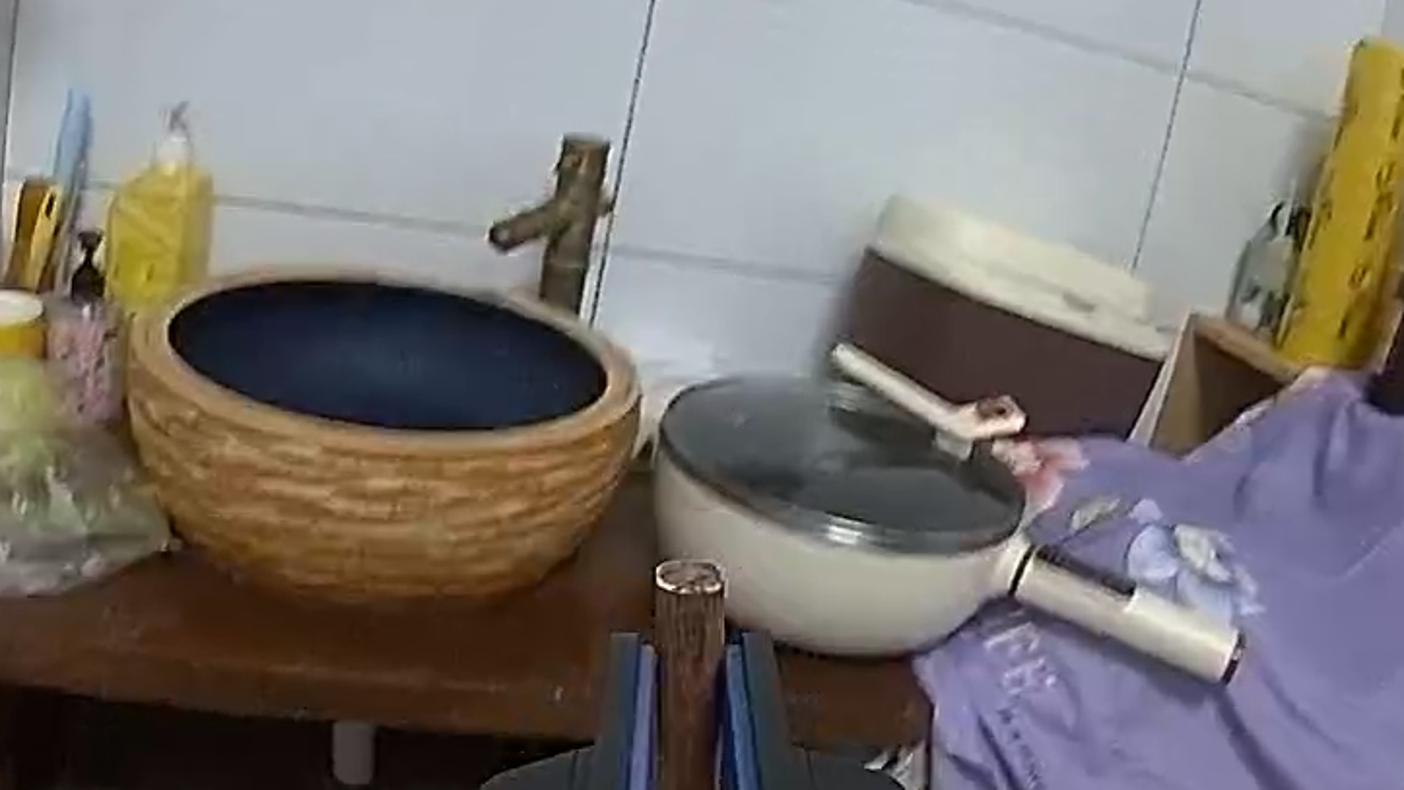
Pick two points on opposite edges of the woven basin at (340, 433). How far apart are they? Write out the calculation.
Physical size ~ 34.3 cm
Edge pixels: (132, 426), (630, 453)
Apparent size = sqrt((630 - 132)**2 + (453 - 426)**2) = 499 px
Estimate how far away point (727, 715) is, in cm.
10.8
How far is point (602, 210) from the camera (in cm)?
105.2
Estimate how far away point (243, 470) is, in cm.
70.7
